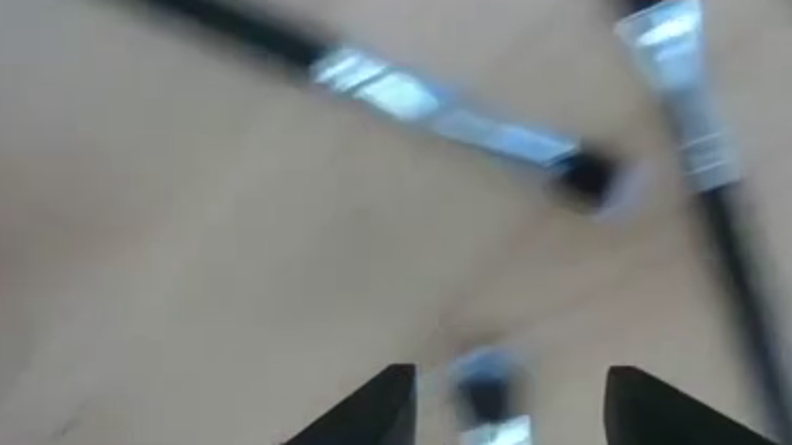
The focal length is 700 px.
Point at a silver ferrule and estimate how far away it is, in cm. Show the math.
Position in the image: (356, 73)
Edge pixels: (321, 60), (559, 161)
Apparent span = √((559 - 321)² + (161 - 60)²) = 259 px
Actual span ≈ 4.4 cm
Distance = focal length × actual span / apparent span = 700 × 4.4 / 259 = 11.9 cm
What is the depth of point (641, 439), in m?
0.090
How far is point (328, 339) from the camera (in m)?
0.131
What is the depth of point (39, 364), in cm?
13.6
